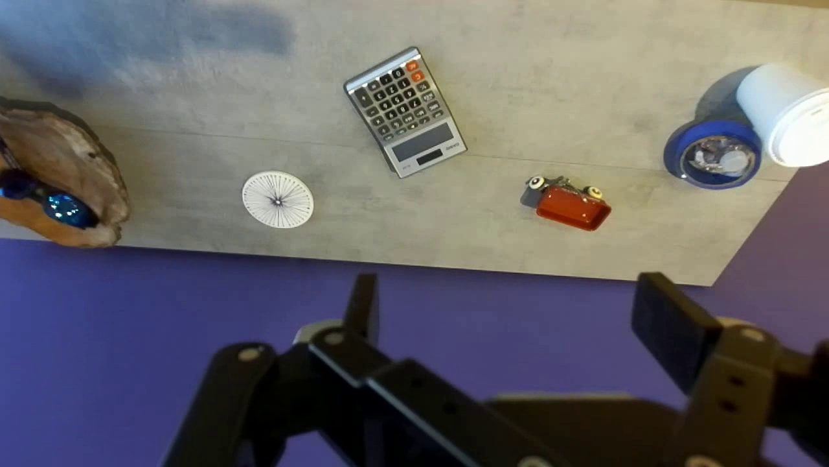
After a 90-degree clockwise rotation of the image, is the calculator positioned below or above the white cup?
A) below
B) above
B)
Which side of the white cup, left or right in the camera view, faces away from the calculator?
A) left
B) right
B)
